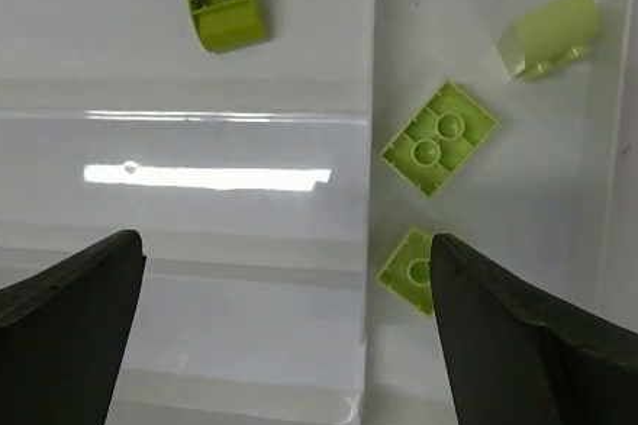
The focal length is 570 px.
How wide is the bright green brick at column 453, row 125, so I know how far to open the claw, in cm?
3.1 centimeters

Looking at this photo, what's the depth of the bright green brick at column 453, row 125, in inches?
10.3 inches

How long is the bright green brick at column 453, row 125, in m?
0.046 meters

